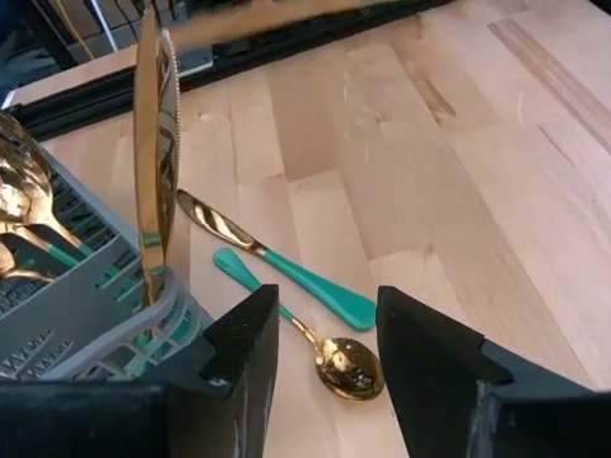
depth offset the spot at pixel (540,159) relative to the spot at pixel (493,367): 25.6 centimeters
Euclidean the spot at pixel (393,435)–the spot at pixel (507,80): 31.5 centimeters
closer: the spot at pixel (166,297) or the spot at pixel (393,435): the spot at pixel (166,297)
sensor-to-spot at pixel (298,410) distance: 25.1 centimeters
